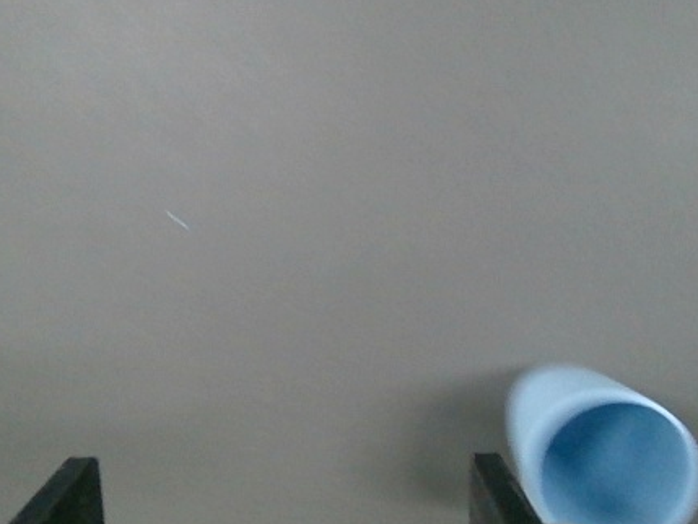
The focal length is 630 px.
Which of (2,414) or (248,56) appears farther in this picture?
(2,414)

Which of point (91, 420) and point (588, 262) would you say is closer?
point (588, 262)

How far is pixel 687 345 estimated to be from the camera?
1.288 ft

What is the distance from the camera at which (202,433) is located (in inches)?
16.31

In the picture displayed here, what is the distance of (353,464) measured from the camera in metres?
0.410

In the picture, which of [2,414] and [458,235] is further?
[2,414]

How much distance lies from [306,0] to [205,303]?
7.95 inches

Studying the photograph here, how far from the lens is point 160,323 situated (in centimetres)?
41.0

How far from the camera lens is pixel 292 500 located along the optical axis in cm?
41.4

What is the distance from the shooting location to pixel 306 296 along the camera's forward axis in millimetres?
404

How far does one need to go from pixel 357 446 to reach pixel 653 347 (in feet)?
0.639

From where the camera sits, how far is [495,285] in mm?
397

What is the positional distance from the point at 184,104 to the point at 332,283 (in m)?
0.149

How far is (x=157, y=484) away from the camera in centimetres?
41.8

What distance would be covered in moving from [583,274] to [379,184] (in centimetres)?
13.7

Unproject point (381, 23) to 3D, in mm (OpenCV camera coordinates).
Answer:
(20, -147, 389)

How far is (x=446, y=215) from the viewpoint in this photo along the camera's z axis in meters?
0.395

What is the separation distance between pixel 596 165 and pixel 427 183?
10.3 cm

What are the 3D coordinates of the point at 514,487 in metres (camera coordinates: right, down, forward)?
(0.034, 0.047, 0.132)

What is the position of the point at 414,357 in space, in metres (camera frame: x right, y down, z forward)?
(0.041, 0.060, 0.403)

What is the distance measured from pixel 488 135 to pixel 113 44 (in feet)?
0.807
